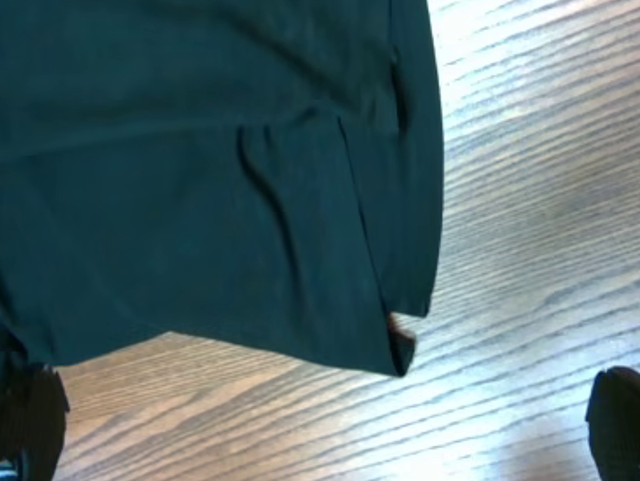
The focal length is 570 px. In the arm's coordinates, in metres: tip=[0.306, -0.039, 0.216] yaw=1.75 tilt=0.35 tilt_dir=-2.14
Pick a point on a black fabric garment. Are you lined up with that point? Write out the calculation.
Black fabric garment: pixel (107, 154)
Where the gripper would land: (435, 175)
Error right in the picture: about -0.206 m
Error up in the picture: about 0.003 m
Picture right, in the arm's axes = (cos(yaw), sin(yaw)) = (cos(1.75), sin(1.75)) = (-0.178, 0.984)
Picture up, in the arm's axes = (-sin(yaw), cos(yaw)) = (-0.984, -0.178)
Move = error right * picture right + error up * picture up = -0.206 * (-0.178, 0.984) + 0.003 * (-0.984, -0.178) = (0.034, -0.203) m
Target = tip + move = (0.306, -0.039) + (0.034, -0.203) = (0.340, -0.242) m
Distance to move = sqrt(0.034^2 + (-0.203)^2) = 0.206 m
Lined up (within 0.02 m)? 0.206 >= 0.02, so no
